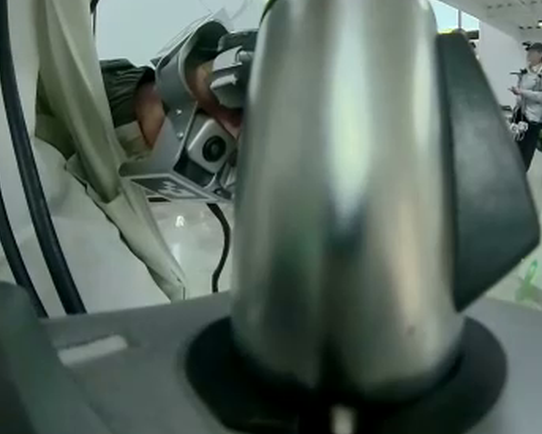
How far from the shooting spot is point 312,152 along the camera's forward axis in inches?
2.32

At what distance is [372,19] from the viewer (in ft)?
0.149

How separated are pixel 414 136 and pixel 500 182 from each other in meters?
0.032

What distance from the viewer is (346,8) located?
0.047 m

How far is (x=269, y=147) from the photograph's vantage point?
0.212 feet

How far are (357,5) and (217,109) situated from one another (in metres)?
0.152

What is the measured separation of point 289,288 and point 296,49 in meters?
0.067

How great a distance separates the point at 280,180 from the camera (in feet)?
0.212

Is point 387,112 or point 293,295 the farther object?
point 293,295

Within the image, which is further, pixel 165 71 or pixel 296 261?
pixel 165 71

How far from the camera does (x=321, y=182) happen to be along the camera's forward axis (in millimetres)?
59

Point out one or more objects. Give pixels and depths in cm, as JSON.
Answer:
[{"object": "wand", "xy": [340, 145], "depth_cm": 5.6}]

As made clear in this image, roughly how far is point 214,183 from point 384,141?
146 millimetres

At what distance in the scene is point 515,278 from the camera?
2.978 feet

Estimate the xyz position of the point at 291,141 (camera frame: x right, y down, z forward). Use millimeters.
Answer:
(5, -20, 61)

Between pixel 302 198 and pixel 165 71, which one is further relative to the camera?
pixel 165 71

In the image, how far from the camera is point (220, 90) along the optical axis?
166 mm

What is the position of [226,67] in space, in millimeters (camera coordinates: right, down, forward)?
(-37, -103, 153)
